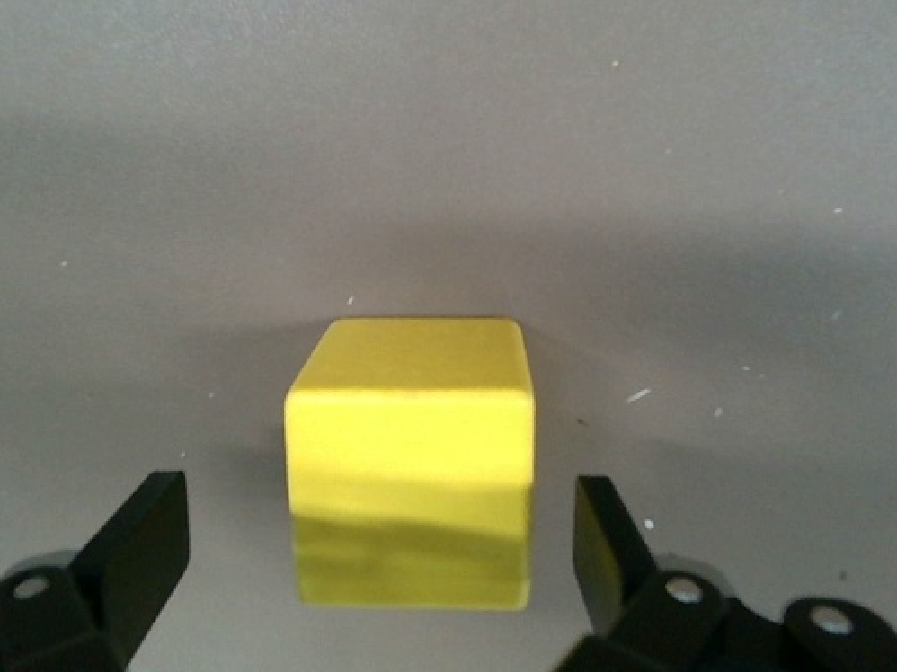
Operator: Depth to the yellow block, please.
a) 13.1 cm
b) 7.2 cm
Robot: a
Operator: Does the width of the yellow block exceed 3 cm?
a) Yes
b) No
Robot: a
